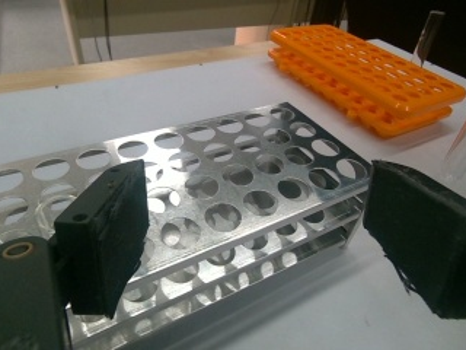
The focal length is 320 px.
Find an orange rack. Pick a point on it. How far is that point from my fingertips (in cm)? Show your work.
Where the fingertips would meet: at (252, 180), depth: about 11.2 cm
Orange rack: at (388, 94), depth: about 34.0 cm
Forward = object depth - fingertip depth = 34.0 - 11.2 = 22.8 cm
Right of the fingertips: about 16.8 cm
Down from the fingertips: about -9.0 cm
Straight-line distance = sqrt(forward^2 + right^2 + down^2) = sqrt(22.8^2 + 16.8^2 + (-9.0)^2) = 29.7 cm
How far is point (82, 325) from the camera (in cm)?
13.9
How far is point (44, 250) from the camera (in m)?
0.064
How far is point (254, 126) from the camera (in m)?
0.227
